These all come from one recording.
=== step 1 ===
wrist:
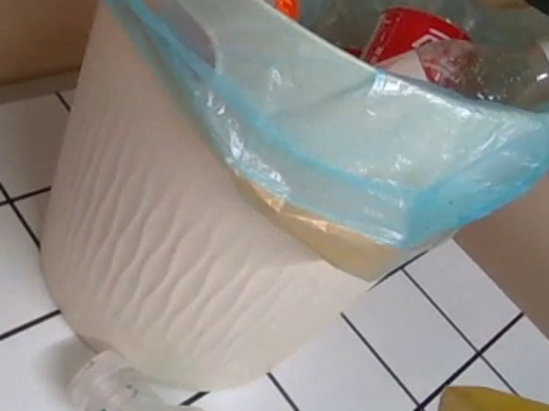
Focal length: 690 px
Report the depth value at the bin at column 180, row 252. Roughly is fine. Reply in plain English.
Roughly 36 cm.
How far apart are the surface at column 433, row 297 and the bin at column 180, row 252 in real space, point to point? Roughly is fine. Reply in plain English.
I'd say 36 cm.
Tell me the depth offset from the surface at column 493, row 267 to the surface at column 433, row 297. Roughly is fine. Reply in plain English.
Close to -12 cm.
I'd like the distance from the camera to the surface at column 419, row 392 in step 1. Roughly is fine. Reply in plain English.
Its depth is about 58 cm.
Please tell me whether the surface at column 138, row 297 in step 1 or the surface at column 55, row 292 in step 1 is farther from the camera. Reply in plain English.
The surface at column 55, row 292 in step 1, I'd say.
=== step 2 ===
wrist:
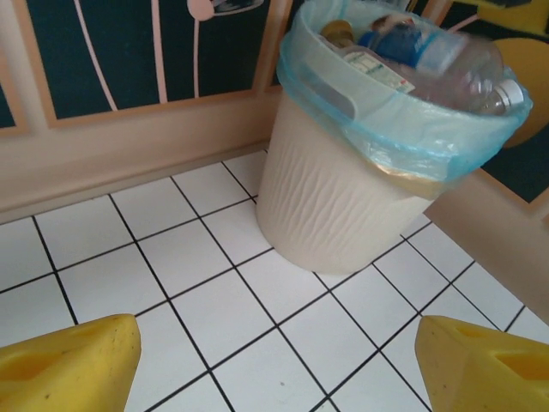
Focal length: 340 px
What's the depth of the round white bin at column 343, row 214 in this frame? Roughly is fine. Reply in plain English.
Around 39 cm.
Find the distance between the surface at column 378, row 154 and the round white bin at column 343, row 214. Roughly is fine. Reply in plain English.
That's roughly 11 cm.
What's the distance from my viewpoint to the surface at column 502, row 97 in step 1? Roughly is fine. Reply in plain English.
Looks like 33 cm.
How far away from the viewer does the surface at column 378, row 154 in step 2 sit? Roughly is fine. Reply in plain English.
30 cm from the camera.
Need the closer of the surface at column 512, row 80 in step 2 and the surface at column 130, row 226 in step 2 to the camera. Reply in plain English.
I'd say the surface at column 512, row 80 in step 2.
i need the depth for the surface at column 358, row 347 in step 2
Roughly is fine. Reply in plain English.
The surface at column 358, row 347 in step 2 sits about 44 cm away.
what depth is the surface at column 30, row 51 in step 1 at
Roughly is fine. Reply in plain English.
Depth: 60 cm.
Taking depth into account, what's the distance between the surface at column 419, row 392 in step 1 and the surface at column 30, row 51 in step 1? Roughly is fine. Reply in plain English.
It comes to 45 cm.
